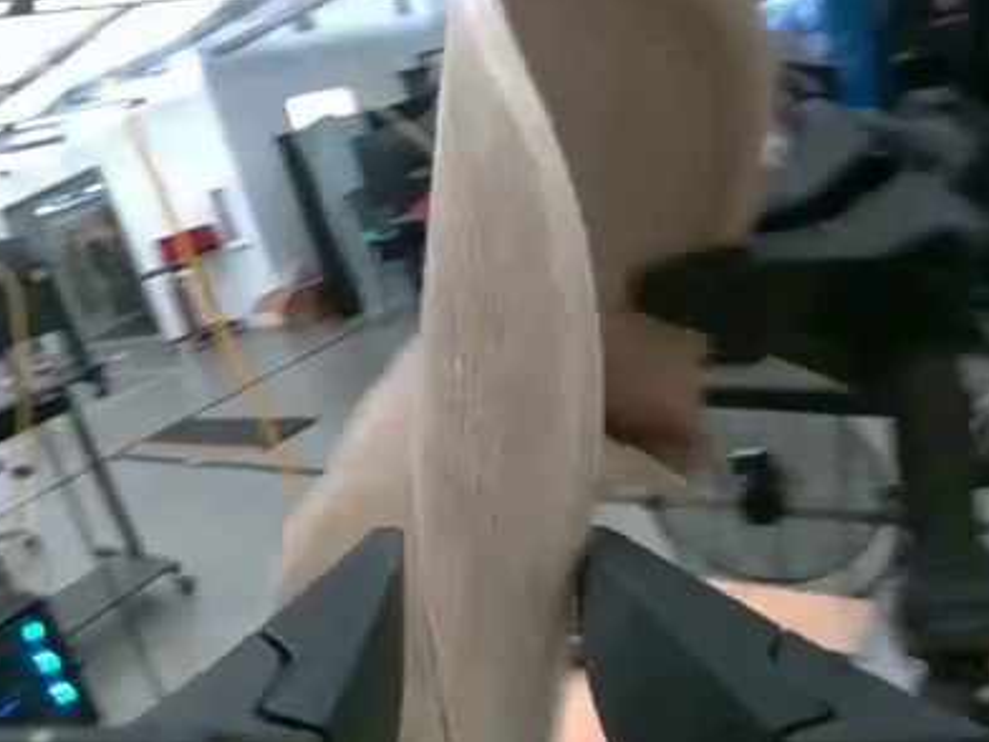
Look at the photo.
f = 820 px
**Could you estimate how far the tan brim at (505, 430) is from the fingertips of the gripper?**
1.7 cm.

